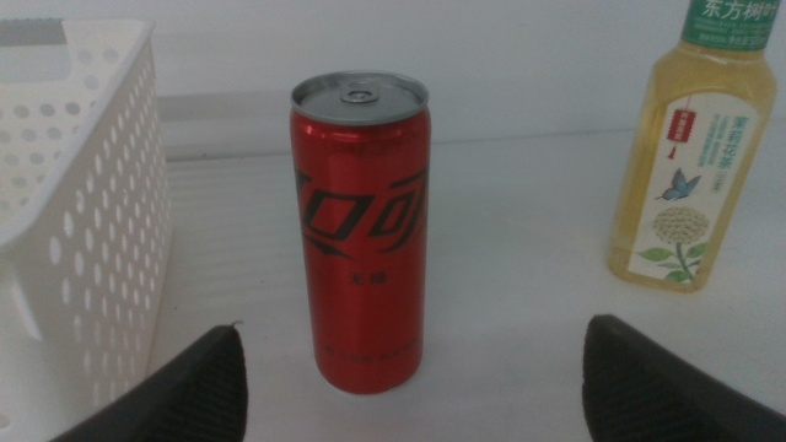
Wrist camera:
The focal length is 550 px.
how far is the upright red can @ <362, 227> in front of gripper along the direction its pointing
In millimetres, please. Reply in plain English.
Along the gripper's pointing direction, the upright red can @ <362, 227> lies ahead of the fingertips by 96 mm.
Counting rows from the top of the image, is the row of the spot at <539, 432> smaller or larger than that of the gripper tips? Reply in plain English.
The row number is larger for the spot at <539, 432>.
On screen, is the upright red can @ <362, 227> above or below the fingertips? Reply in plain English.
In the 2D image, the upright red can @ <362, 227> is above the fingertips.
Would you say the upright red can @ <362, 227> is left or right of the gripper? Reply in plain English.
Relative to my fingers, the upright red can @ <362, 227> is on my left.
